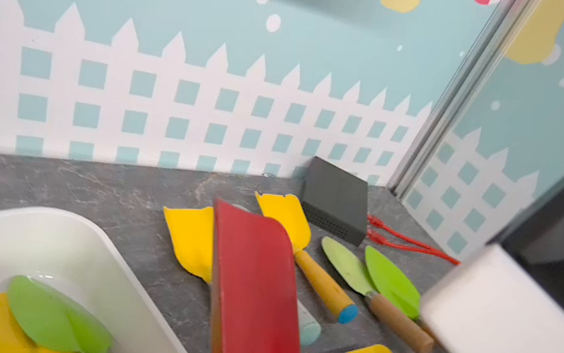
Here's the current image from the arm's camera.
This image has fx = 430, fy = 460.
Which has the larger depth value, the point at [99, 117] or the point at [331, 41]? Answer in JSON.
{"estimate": "point at [331, 41]"}

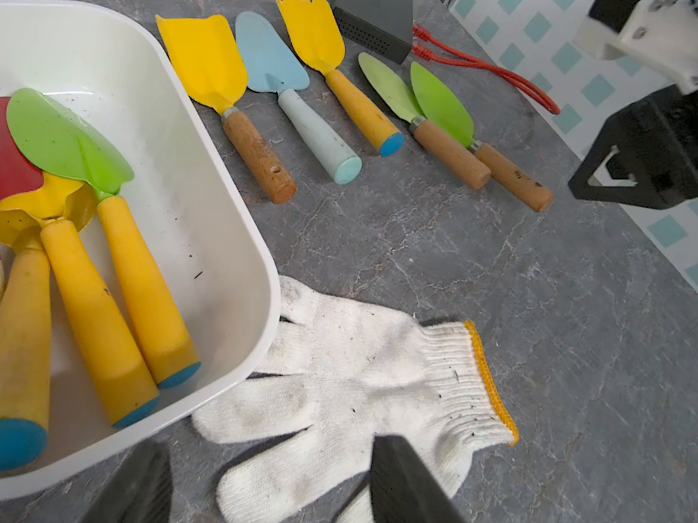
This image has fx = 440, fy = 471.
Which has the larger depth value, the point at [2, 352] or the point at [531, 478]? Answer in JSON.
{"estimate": "point at [531, 478]"}

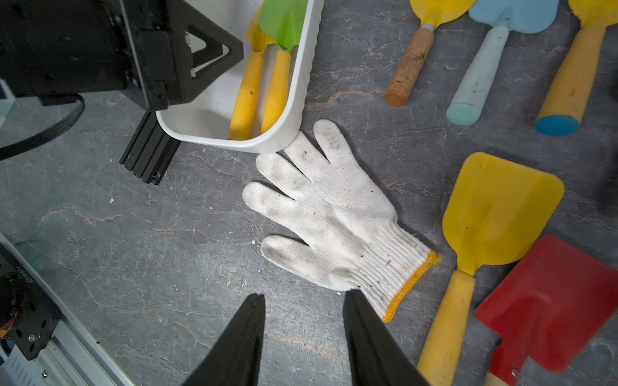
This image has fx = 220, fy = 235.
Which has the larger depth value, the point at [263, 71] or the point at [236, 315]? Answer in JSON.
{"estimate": "point at [263, 71]"}

